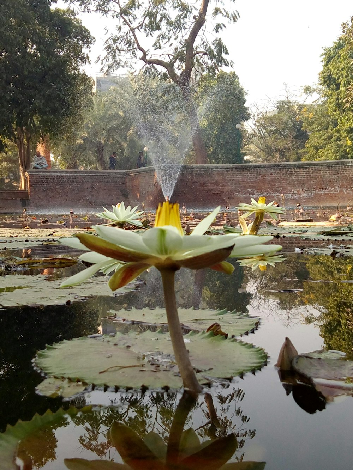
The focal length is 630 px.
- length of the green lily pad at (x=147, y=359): 24.0 cm
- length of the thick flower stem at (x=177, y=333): 10.9 cm
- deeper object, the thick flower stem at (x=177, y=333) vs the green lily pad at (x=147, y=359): the green lily pad
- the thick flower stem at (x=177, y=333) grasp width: 1.1 cm
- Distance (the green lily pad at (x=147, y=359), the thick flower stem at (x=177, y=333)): 11.4 cm
